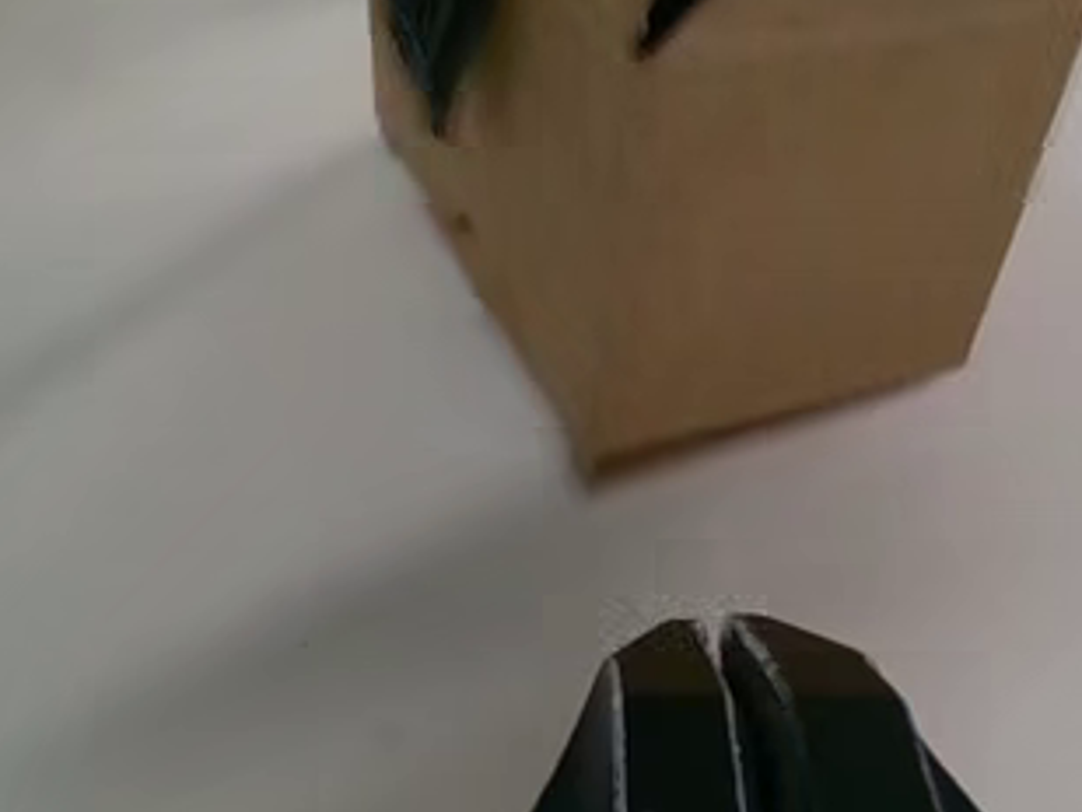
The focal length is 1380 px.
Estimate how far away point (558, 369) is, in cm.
20.6
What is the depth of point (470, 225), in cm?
21.8
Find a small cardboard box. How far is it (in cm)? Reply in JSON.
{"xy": [719, 103], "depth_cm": 16.3}
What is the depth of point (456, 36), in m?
0.19
